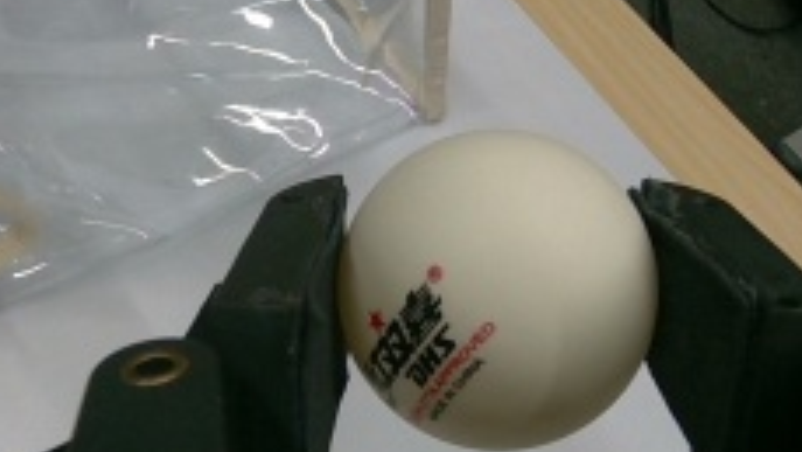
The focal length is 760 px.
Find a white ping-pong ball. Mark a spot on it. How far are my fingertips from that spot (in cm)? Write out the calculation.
Where the fingertips would meet: at (490, 239), depth ≈ 11.2 cm
White ping-pong ball: at (495, 268), depth ≈ 7.5 cm
Forward = object depth - fingertip depth = 7.5 - 11.2 = -3.7 cm
Right of the fingertips ≈ -0.2 cm
Down from the fingertips ≈ 0.1 cm
Distance = sqrt(forward^2 + right^2 + down^2) = sqrt((-3.7)^2 + (-0.2)^2 + 0.1^2) = 3.7 cm
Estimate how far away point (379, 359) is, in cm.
8.1
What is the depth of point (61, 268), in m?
0.291
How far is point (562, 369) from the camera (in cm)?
7.6
